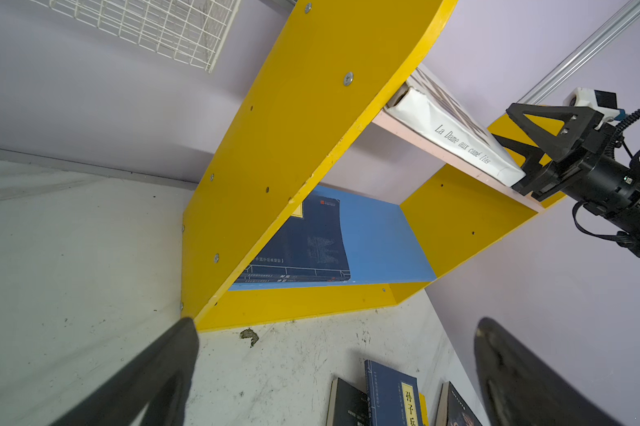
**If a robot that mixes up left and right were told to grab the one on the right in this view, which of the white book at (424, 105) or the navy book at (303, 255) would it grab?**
the navy book

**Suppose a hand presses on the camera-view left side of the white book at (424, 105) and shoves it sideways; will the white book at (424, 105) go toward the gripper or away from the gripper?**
away from the gripper

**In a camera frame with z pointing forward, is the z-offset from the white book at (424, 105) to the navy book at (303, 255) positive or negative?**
positive

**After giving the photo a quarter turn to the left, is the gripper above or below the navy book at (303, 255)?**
above

